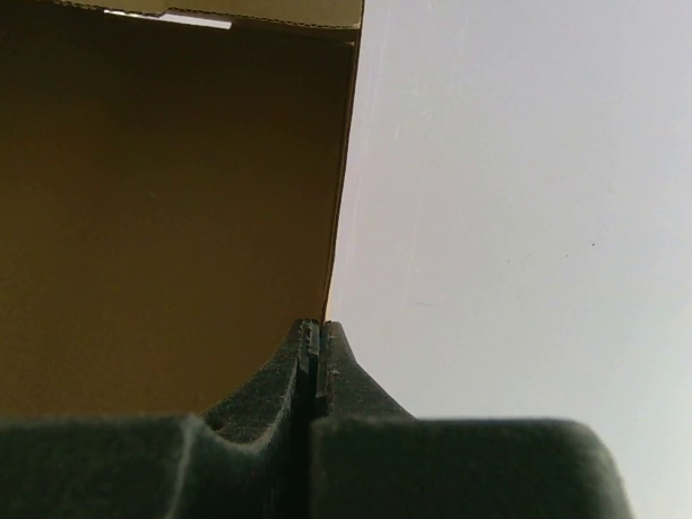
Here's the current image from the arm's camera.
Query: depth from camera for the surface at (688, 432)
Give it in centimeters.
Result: About 53.4 centimeters.
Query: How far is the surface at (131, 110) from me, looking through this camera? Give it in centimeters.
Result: About 21.2 centimeters.
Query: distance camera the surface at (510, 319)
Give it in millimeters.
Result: About 520 millimeters.
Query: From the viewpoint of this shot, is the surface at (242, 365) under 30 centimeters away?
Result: Yes.
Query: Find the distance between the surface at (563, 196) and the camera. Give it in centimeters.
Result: About 50.9 centimeters.
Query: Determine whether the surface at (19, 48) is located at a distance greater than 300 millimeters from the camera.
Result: No.
